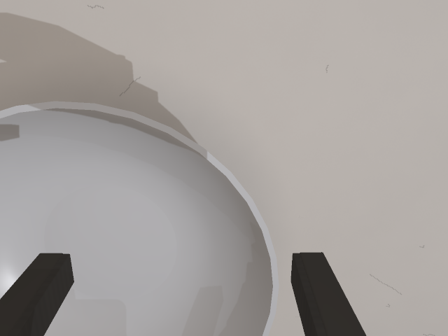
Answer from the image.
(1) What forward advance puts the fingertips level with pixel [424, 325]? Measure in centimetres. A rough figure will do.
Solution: I'd say 11 centimetres.
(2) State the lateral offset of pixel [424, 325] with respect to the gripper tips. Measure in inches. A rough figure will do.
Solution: Roughly 6 inches to the right for pixel [424, 325].
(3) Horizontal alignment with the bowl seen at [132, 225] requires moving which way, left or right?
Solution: Left, as far as I can tell.
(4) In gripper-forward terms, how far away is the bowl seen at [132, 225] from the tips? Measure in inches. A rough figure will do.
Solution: About 4 inches, forward only.
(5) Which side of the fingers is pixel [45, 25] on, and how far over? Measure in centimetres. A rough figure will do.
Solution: 8 centimetres to the left to line up with pixel [45, 25].
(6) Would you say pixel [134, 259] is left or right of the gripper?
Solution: It's left for pixel [134, 259].
